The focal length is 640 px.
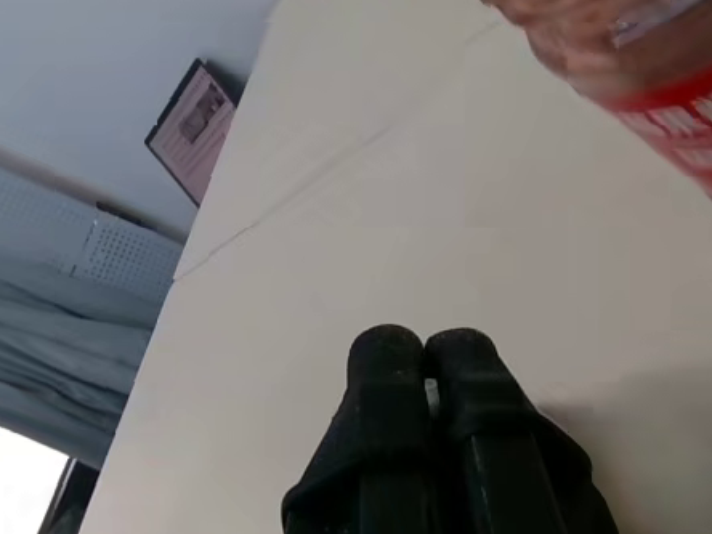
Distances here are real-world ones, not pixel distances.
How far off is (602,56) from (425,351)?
0.053 metres

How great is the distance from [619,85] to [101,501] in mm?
585

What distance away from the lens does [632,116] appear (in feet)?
0.361

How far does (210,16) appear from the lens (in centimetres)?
90.8

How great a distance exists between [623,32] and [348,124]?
312mm

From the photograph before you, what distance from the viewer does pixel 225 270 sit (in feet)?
1.678

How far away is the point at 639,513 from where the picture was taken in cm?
12.7

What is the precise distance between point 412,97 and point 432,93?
0.020 m

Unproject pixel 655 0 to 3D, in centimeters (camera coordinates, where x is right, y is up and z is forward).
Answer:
(4.2, 3.7, 9.0)

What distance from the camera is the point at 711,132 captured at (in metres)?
0.104

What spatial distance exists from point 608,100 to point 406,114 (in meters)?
0.224

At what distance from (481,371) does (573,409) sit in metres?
0.083

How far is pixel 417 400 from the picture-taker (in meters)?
0.075

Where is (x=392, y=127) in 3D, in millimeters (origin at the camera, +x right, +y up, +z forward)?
(19, 73, 335)

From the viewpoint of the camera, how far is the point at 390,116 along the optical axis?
1.128 ft

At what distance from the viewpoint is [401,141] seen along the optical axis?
12.41 inches

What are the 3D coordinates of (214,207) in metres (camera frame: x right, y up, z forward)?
(-0.146, 0.060, 0.653)

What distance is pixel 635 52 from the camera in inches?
3.77
